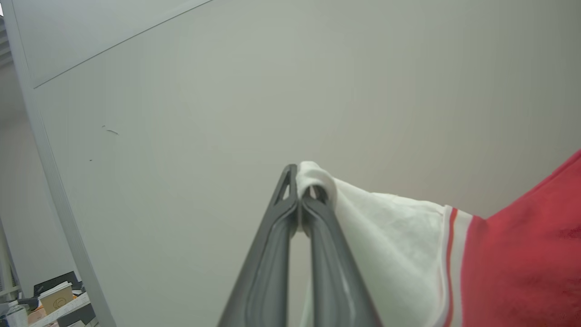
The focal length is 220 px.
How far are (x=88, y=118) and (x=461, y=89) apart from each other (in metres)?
0.61

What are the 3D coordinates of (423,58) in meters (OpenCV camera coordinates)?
(0.186, -0.136, 0.301)

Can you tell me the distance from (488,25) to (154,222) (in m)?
0.59

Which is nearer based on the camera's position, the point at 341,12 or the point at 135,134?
the point at 341,12

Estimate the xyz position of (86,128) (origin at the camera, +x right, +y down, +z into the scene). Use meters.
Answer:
(-0.375, -0.051, 0.394)

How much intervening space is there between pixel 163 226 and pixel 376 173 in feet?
1.15

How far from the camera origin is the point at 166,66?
0.36 m

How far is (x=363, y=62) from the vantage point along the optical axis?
31.3 centimetres

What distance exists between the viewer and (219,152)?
1.136 ft

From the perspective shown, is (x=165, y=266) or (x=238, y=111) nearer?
(x=238, y=111)

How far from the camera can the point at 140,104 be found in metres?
0.36

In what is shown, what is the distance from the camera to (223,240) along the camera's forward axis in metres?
0.36

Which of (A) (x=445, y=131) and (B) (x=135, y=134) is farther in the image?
(B) (x=135, y=134)

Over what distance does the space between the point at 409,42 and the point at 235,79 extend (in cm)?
25.7

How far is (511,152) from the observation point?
0.30m

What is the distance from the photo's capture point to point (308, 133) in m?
0.33

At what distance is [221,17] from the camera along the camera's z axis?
1.123ft

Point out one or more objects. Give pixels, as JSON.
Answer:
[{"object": "white sleeve", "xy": [390, 245]}, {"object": "paper cup", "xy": [55, 297]}]
